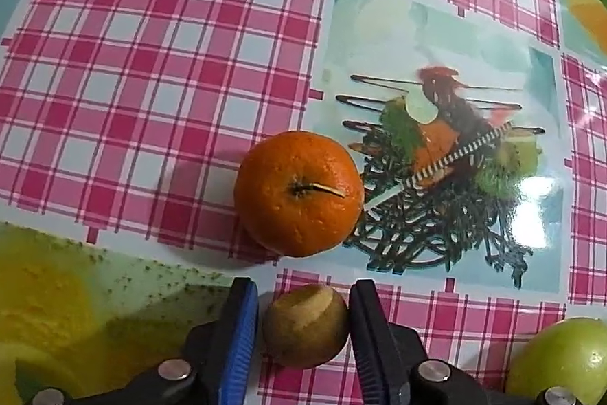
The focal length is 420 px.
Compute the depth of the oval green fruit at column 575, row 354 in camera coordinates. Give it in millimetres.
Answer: About 107 millimetres.
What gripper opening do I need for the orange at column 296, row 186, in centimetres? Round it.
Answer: About 3 centimetres.
